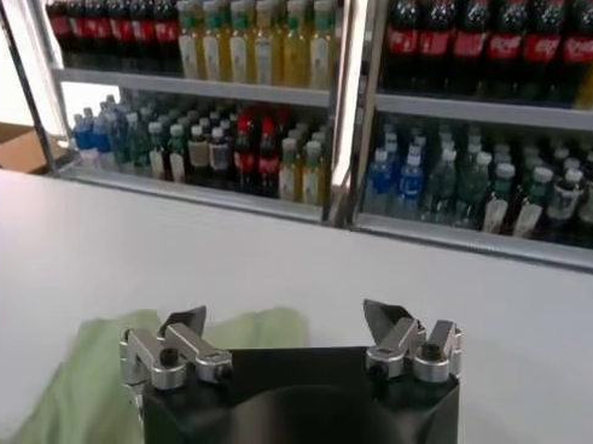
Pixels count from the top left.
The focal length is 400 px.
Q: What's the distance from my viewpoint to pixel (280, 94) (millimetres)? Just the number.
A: 1025
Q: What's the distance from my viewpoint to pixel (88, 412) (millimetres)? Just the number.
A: 215
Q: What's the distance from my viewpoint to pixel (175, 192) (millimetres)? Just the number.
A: 1237
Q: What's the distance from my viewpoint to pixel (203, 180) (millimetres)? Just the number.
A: 1246
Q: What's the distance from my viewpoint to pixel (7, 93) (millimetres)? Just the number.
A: 2129
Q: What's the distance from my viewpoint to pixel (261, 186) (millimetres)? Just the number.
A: 1202
